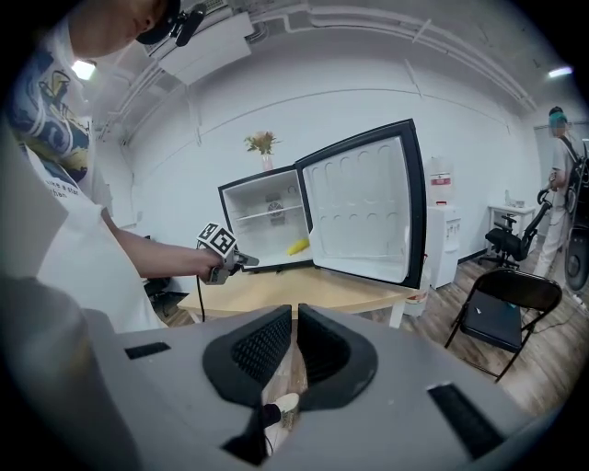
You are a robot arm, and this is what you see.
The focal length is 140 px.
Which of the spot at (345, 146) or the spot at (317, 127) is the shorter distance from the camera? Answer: spot at (345, 146)
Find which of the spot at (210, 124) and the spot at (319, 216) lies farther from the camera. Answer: spot at (210, 124)
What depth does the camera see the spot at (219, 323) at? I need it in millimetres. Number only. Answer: 70
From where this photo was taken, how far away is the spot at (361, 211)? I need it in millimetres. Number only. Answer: 393
